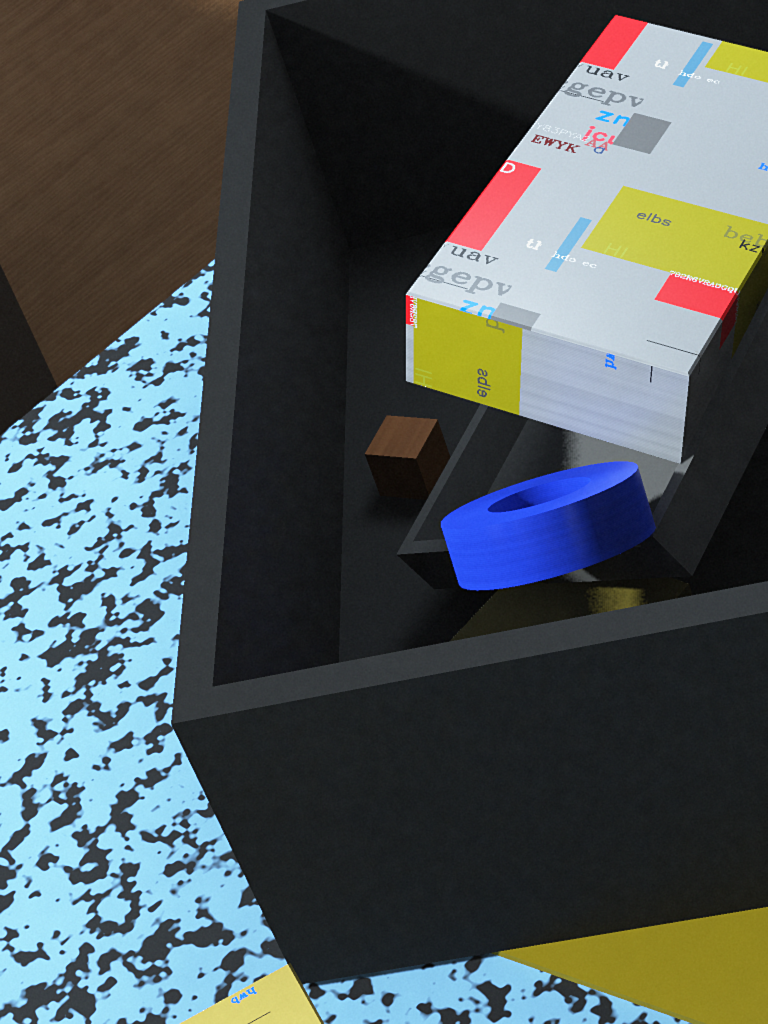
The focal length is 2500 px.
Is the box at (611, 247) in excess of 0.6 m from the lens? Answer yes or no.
yes
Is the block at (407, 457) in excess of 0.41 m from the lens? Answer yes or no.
yes
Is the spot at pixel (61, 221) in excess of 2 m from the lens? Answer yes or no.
yes
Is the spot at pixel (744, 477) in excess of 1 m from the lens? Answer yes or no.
no
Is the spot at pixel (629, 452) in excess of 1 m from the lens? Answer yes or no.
no
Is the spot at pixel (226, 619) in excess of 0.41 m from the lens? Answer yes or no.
yes
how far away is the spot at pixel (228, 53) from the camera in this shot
2.723 m
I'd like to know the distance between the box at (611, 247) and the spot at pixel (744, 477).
0.124 m
